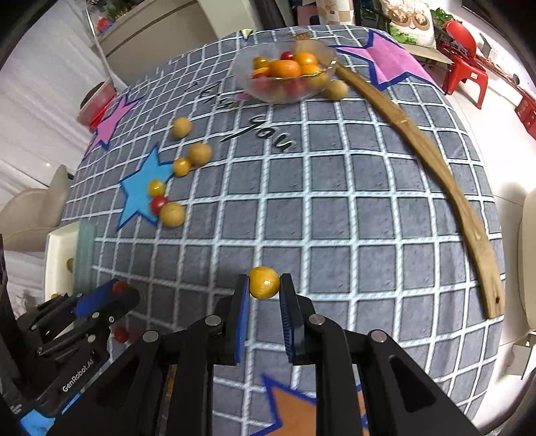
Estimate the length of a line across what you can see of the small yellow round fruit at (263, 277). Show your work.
Real size ≈ 1.9 cm
Edge pixels: (263, 266), (265, 299)
Size in pixels = √((265 - 263)² + (299 - 266)²) = 33 px
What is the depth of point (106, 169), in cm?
28.9
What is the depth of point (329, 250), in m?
0.157
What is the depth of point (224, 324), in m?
0.072
